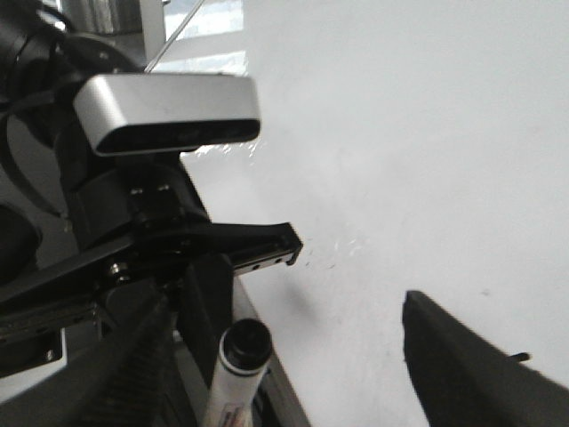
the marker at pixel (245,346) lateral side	Left.
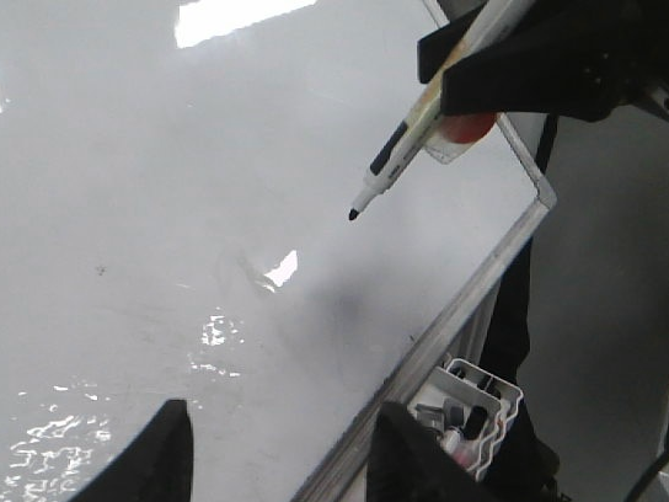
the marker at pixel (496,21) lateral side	Right.
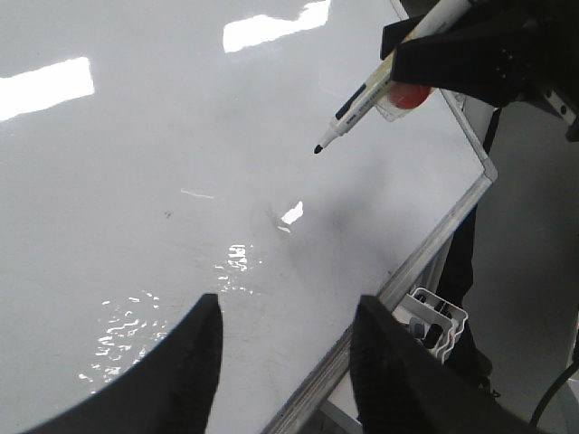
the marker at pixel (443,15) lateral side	Right.
